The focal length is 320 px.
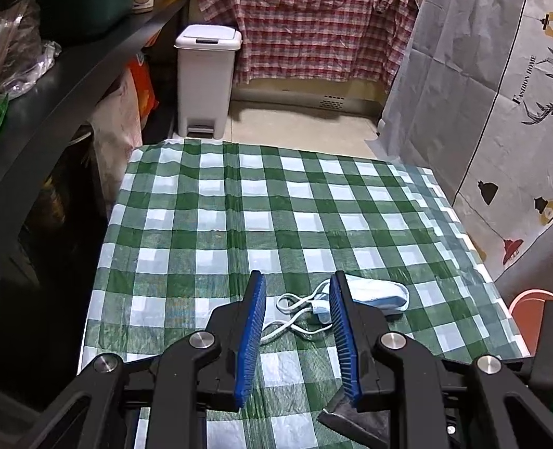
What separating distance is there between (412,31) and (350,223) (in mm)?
986

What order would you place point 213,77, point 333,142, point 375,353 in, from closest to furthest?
point 375,353 → point 213,77 → point 333,142

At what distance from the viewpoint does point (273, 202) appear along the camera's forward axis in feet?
1.29

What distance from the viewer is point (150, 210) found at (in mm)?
351

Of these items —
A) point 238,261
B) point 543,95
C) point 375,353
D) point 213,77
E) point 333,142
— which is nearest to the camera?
point 375,353

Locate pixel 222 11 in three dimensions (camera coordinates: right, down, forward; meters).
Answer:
(-0.197, -0.714, 0.901)

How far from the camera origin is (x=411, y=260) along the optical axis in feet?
1.18

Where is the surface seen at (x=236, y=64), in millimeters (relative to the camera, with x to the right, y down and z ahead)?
(-144, -541, 991)

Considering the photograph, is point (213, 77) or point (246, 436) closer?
point (246, 436)

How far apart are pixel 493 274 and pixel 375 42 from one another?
0.93 meters

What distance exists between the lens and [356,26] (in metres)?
0.98

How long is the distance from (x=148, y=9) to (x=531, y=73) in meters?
0.82

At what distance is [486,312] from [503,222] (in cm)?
44.2

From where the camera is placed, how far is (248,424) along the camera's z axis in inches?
8.42

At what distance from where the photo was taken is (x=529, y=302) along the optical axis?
395 mm

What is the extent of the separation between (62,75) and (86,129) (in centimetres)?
20.9

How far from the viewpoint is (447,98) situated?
0.79 metres

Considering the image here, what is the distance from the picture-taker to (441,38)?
0.78 m

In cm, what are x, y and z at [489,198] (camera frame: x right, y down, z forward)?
(52.5, -5.5, 66.4)

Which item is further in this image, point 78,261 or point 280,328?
point 78,261

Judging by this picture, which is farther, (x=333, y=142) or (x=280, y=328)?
(x=333, y=142)

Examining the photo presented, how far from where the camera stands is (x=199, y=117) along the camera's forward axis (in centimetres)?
97.8

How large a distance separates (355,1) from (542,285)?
1.06 m
